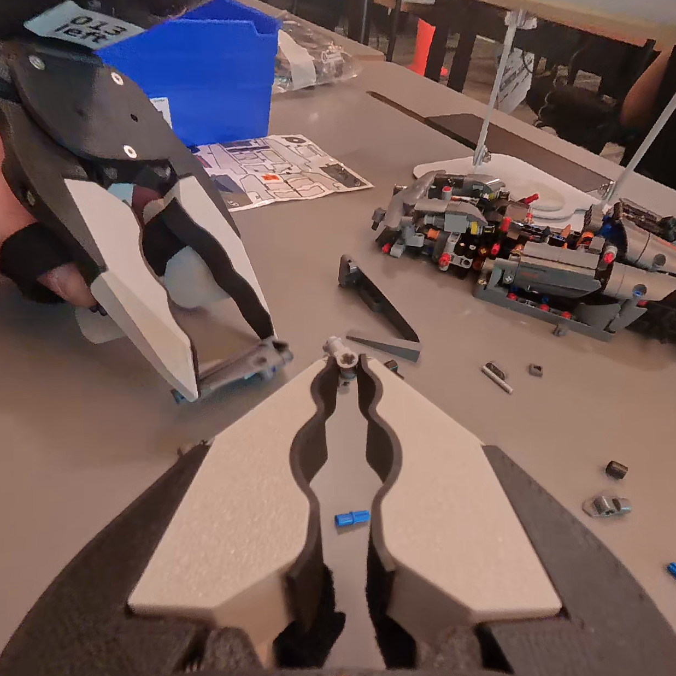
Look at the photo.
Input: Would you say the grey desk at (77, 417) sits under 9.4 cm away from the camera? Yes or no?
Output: no
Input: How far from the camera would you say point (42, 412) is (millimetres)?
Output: ~218 mm
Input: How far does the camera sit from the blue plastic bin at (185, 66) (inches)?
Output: ~17.4 in
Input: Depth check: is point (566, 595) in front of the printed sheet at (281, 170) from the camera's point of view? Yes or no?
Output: yes
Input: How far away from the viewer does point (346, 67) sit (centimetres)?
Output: ~71.0 cm
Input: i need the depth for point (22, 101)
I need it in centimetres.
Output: ~19.3 cm
